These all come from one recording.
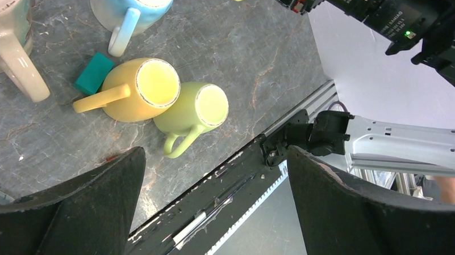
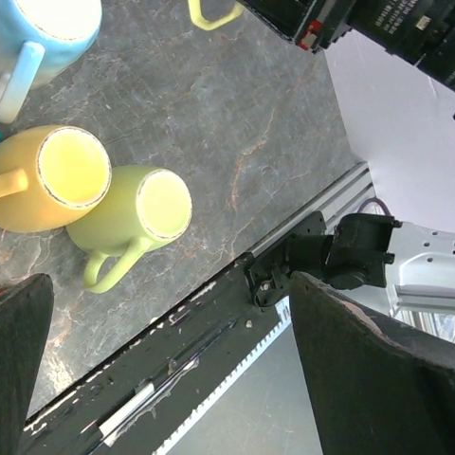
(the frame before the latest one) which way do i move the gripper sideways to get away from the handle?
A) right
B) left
A) right
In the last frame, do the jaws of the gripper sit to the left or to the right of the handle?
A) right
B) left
A) right
